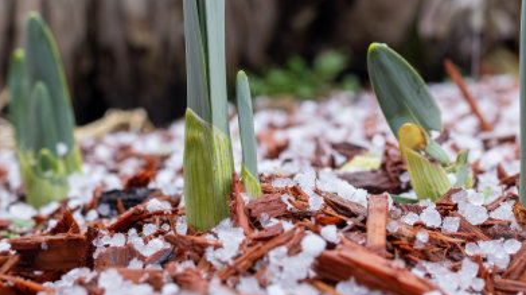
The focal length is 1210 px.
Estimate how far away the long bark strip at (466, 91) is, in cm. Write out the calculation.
Opposite edges: (445, 59), (488, 131)
Actual size ≈ 3.4 cm
Size in the image = sqrt((488 - 445)^2 + (131 - 59)^2) = 84 px
Distance from the camera = focal length * actual size / size in the image = 1210 * 3.4 / 84 = 49.0 cm
